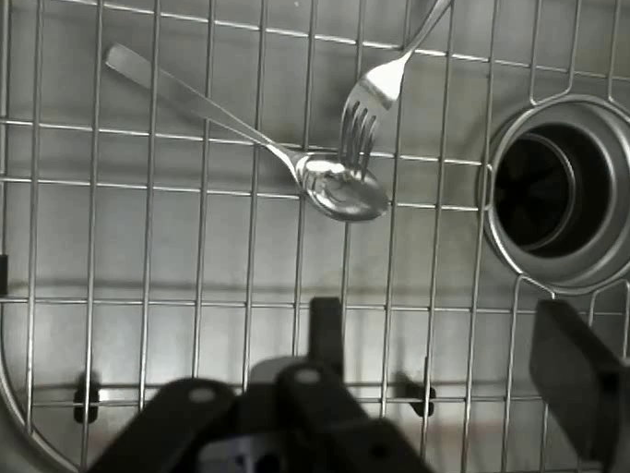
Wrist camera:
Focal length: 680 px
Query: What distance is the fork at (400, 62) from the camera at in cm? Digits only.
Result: 37.5
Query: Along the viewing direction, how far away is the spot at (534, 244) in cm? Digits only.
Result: 44.2
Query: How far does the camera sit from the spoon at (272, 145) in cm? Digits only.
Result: 36.2
